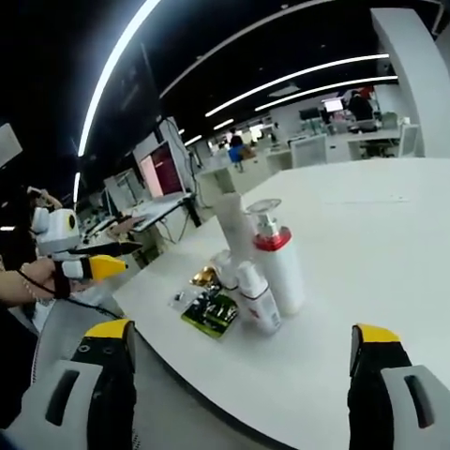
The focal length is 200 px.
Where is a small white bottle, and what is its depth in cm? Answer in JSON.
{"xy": [255, 291], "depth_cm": 21.4}
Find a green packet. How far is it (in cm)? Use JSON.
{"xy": [211, 313], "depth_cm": 32.1}
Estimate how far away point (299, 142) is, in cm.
171.5
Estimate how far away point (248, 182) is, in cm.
314.4
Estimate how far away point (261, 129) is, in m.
5.150
